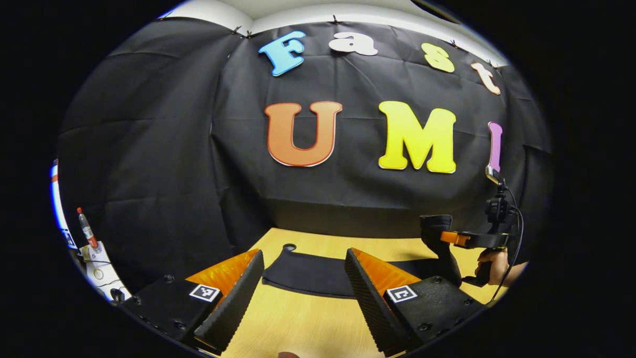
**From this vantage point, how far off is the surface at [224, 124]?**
I'd estimate 65.7 centimeters.

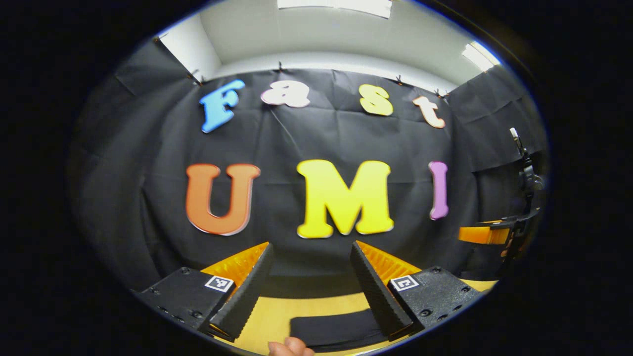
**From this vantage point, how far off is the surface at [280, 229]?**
I'd estimate 47.0 centimeters.

